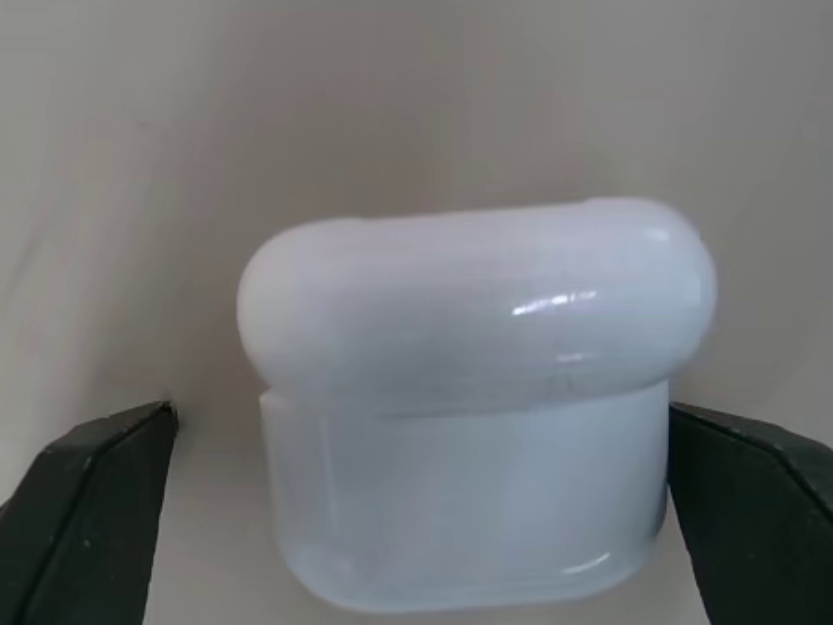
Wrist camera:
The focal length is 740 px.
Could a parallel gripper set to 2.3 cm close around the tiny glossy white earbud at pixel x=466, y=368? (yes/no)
No.
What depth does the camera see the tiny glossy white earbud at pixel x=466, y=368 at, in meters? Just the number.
0.074
